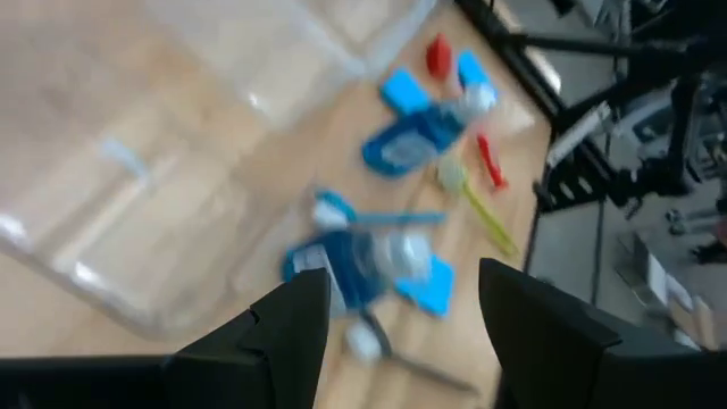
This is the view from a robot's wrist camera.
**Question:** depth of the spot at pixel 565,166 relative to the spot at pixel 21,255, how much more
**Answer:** 0.594 meters behind.

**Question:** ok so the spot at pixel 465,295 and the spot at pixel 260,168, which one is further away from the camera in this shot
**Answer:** That would be the spot at pixel 465,295.

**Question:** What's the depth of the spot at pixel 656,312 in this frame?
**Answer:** About 2.941 meters.

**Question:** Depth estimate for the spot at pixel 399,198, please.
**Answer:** Around 0.464 meters.

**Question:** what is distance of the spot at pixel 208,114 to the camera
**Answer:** Around 0.350 meters.

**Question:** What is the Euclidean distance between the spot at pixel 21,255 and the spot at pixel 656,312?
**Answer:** About 3.812 meters, straight-line.

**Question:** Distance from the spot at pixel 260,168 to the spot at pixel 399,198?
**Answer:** The distance is about 0.178 meters.

